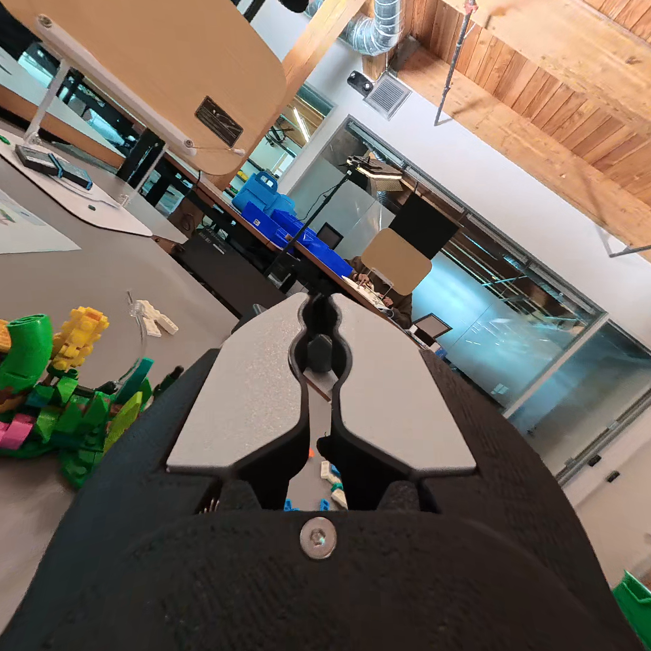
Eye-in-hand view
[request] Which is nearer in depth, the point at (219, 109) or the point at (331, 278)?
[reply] the point at (219, 109)
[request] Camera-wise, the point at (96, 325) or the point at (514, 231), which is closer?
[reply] the point at (96, 325)
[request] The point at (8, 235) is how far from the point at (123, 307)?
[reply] 10.8 cm
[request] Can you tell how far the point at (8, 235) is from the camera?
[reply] 27.9 cm
